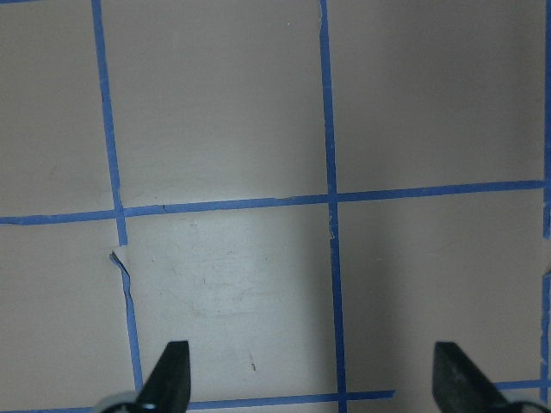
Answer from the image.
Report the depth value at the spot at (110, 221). Somewhere near 45.2cm.
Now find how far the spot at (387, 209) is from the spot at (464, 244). Best guess: 9.7cm.
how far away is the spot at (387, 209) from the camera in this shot It's about 45.0cm away.
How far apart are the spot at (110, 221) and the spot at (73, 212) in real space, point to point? Best guess: 4.3cm.
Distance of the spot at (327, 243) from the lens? 45.4cm from the camera.
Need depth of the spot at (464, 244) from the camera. Depth: 45.4cm.
